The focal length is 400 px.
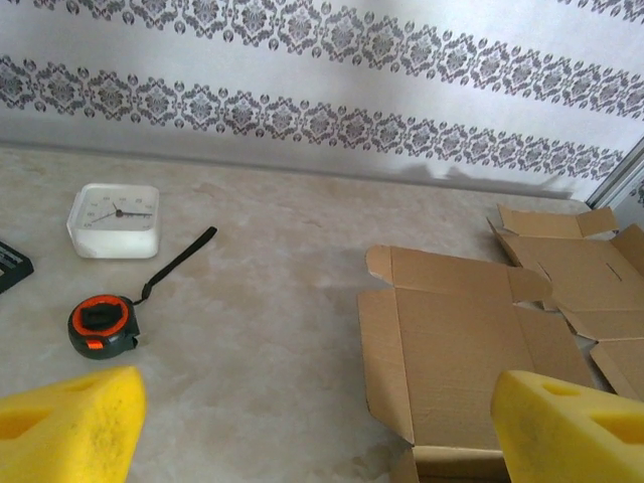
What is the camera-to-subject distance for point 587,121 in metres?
0.695

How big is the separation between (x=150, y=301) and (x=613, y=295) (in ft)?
2.144

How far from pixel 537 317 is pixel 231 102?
0.480 meters

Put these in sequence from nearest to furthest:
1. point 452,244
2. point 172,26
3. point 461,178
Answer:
point 172,26
point 452,244
point 461,178

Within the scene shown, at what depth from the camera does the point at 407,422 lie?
0.314m

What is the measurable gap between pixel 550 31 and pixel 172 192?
23.22 inches

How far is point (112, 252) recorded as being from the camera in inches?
16.73

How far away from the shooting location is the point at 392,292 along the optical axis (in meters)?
0.385

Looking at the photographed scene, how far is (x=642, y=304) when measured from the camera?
0.599m

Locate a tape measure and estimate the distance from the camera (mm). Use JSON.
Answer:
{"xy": [101, 324], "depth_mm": 343}

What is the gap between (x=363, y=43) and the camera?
0.543 meters

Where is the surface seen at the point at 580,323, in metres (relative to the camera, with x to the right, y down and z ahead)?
(0.358, 0.106, 0.530)

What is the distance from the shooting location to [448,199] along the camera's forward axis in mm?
684

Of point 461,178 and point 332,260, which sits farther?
point 461,178

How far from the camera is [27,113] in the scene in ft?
1.742

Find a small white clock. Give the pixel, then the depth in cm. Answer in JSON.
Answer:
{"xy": [114, 218], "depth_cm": 43.3}

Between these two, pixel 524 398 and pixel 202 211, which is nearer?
pixel 524 398

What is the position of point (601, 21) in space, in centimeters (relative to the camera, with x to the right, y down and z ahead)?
(41.7, -32.5, 57.2)

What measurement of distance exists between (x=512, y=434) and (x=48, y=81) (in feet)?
2.064
